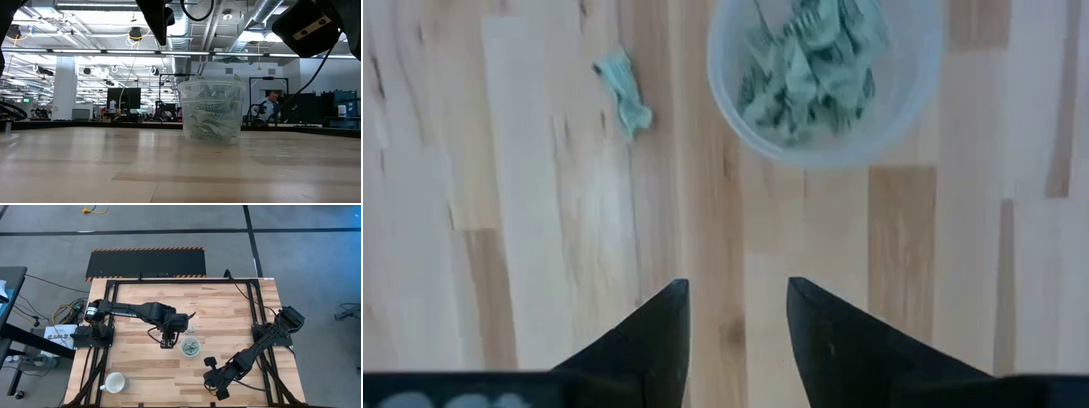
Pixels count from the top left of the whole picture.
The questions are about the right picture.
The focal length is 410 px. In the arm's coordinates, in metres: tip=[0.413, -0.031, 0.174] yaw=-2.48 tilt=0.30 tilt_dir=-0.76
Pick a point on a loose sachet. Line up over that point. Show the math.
Loose sachet: pixel (623, 88)
Spot straight below the gripper: (733, 241)
Gap right in the picture: about -0.072 m
Gap up in the picture: about 0.104 m
Picture right, in the arm's axes = (cos(yaw), sin(yaw)) = (cos(-2.48), sin(-2.48)) = (-0.789, -0.614)
Picture up, in the arm's axes = (-sin(yaw), cos(yaw)) = (0.614, -0.789)
Move = gap right * picture right + gap up * picture up = -0.072 * (-0.789, -0.614) + 0.104 * (0.614, -0.789) = (0.121, -0.038) m
Target = tip + move = (0.413, -0.031) + (0.121, -0.038) = (0.534, -0.069) m
Length of the move = sqrt(0.121^2 + (-0.038)^2) = 0.127 m
Lined up already (within 0.02 m)? 0.127 >= 0.02, so no
